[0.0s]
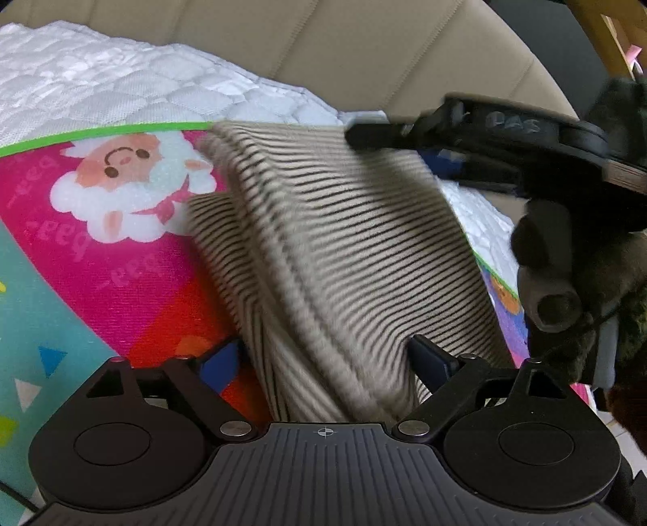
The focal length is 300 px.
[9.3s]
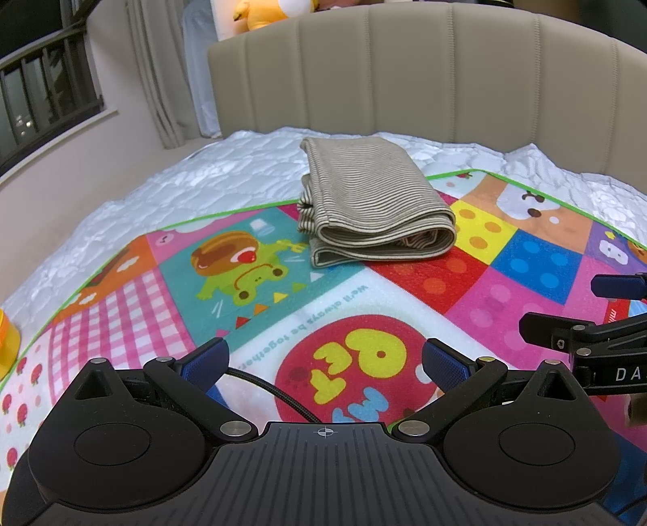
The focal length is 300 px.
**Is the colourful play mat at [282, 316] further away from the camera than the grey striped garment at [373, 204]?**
nope

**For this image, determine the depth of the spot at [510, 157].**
490 millimeters

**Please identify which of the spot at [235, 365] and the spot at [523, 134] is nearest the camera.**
the spot at [235, 365]

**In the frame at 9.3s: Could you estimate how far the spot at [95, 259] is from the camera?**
417 millimeters

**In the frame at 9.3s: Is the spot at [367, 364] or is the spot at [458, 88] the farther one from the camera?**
the spot at [458, 88]

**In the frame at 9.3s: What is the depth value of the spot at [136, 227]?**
477 millimeters

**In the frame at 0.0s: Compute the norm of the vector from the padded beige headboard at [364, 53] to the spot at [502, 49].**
246 millimeters

